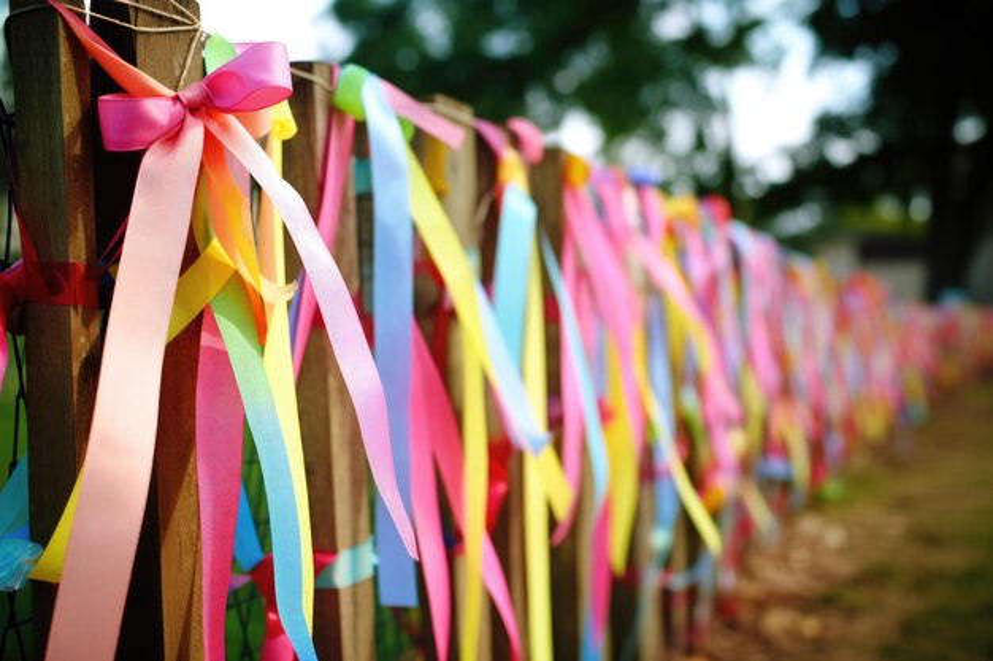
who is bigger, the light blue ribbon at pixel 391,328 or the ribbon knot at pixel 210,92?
light blue ribbon
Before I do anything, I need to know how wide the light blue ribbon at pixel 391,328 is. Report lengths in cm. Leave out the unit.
2.7
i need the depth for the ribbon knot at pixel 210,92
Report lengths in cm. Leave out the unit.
71.3
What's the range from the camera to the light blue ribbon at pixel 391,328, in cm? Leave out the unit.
86.9
